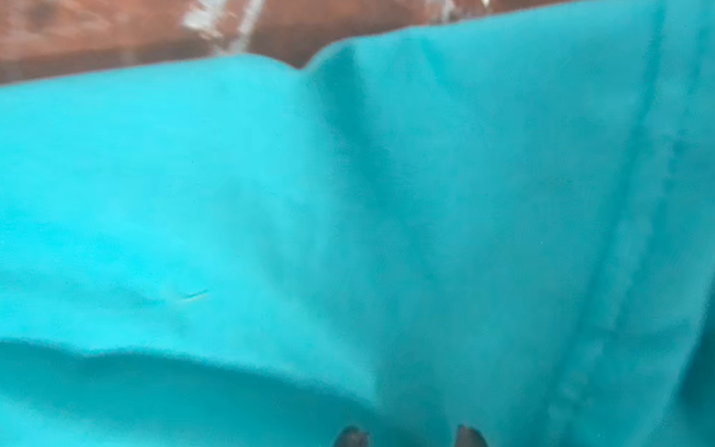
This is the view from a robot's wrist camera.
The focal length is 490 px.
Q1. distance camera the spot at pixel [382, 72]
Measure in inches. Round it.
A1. 4 inches

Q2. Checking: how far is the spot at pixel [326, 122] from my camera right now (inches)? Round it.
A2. 4 inches

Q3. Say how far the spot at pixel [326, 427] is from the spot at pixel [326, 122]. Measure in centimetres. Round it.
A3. 6 centimetres

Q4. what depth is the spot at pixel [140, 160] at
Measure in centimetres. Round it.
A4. 12 centimetres

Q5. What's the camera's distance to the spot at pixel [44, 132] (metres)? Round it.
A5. 0.12 metres

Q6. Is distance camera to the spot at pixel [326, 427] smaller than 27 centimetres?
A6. Yes

